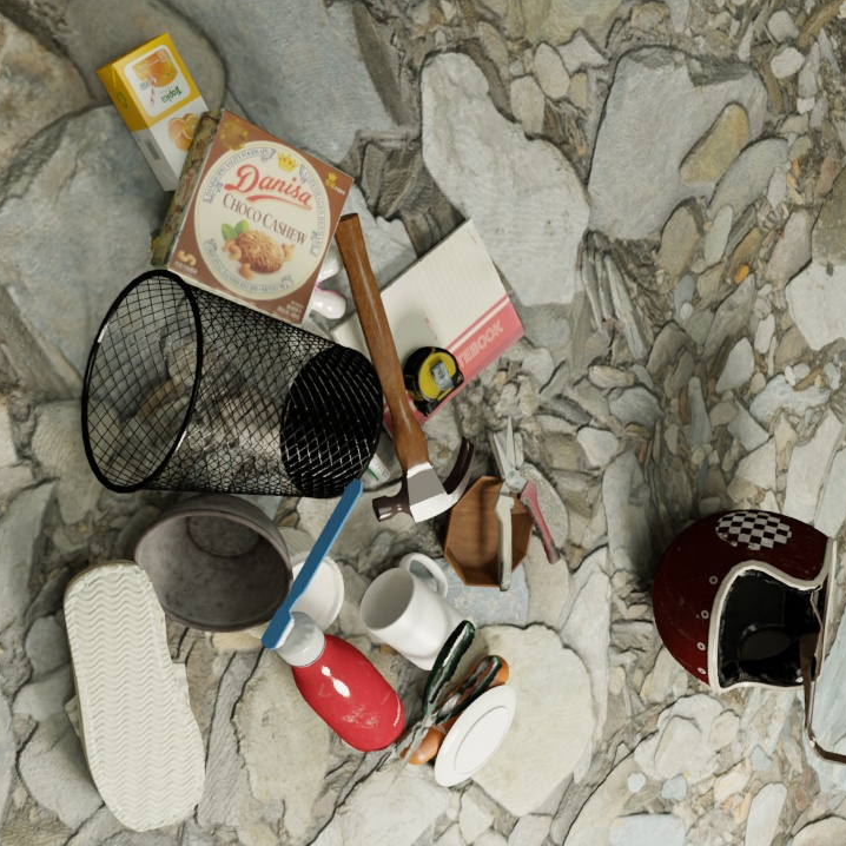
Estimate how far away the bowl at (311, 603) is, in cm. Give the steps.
Edge pixels: (298, 529), (260, 639)
Physical span across the line of sight ≈ 11.4 cm
Apparent span = sqrt((298 - 260)^2 + (639 - 529)^2) = 116 px
Focal length ≈ 1080 px
Depth = focal length * physical span / apparent span = 1080 * 11.4 / 116 = 106.1 cm
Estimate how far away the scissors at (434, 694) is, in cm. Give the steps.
Edge pixels: (465, 619), (383, 770)
Physical span across the line of sight ≈ 17.7 cm
Apparent span = sqrt((465 - 383)^2 + (770 - 619)^2) = 172 px
Depth = focal length * physical span / apparent span = 1080 * 17.7 / 172 = 111.1 cm
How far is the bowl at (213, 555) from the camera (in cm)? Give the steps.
Edge pixels: (133, 559), (290, 559)
Physical span across the line of sight ≈ 14.3 cm
Apparent span = 290 - 133 = 157 px
Depth = focal length * physical span / apparent span = 1080 * 14.3 / 157 = 98.4 cm
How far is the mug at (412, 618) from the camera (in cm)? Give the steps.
Edge pixels: (374, 579), (452, 633)
Physical span across the line of sight ≈ 10.0 cm
Apparent span = sqrt((452 - 374)^2 + (633 - 579)^2) = 95 px
Depth = focal length * physical span / apparent span = 1080 * 10.0 / 95 = 113.7 cm
